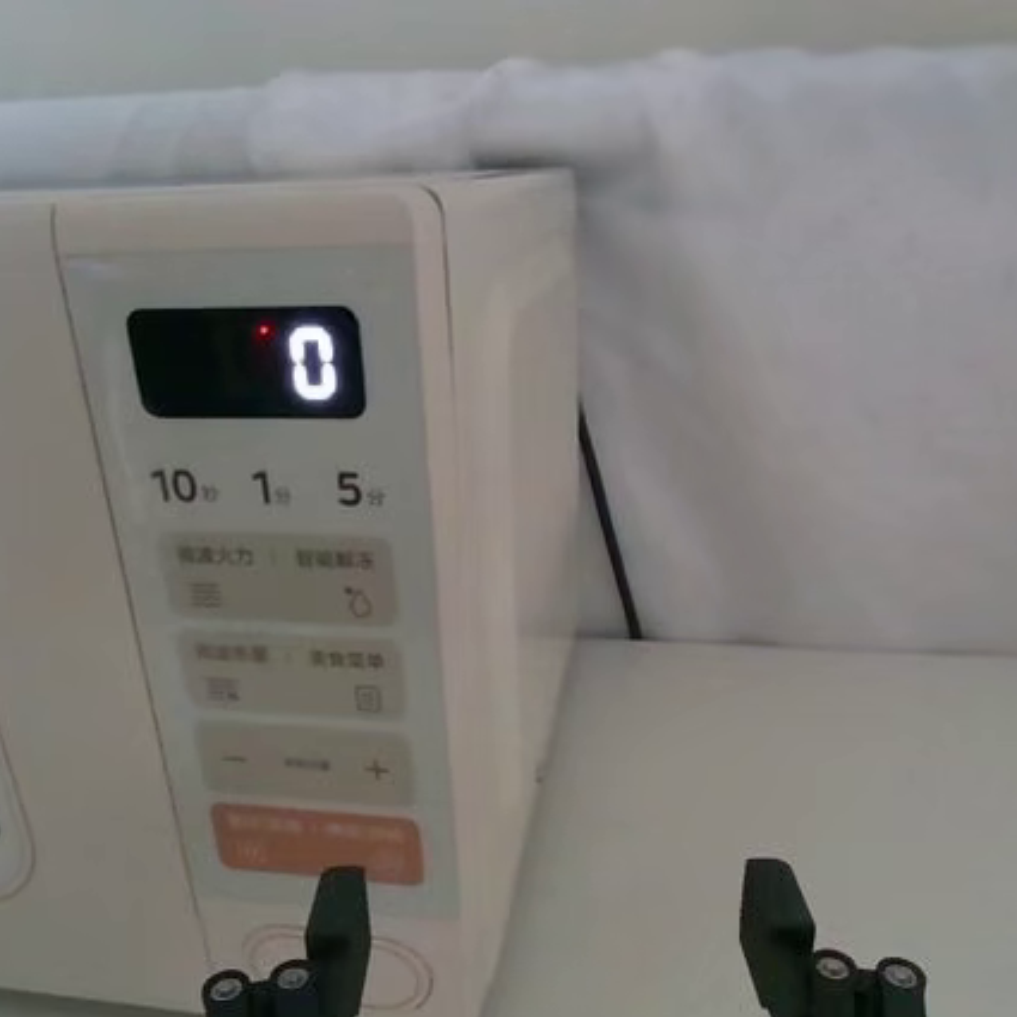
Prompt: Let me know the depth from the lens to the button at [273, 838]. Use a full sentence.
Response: From the viewpoint of this photo, the button at [273, 838] is 25.7 centimeters away.

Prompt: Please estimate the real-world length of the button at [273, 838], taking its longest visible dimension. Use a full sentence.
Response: The real-world length of the button at [273, 838] comes to approximately 5.9 centimeters.

